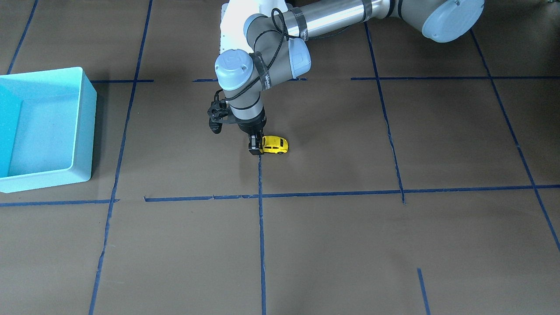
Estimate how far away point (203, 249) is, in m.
0.77
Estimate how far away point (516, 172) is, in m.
0.89
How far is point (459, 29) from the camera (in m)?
0.68
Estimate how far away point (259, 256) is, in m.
0.77
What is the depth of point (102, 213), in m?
0.80
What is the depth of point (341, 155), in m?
0.90
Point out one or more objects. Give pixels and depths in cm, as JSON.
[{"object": "blue tape strip crosswise", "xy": [506, 190], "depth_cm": 87.5}]
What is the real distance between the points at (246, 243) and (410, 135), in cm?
58.9
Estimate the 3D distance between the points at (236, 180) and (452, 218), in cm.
60.6
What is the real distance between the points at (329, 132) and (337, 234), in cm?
30.6
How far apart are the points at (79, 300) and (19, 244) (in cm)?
22.3
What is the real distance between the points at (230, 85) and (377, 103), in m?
0.56
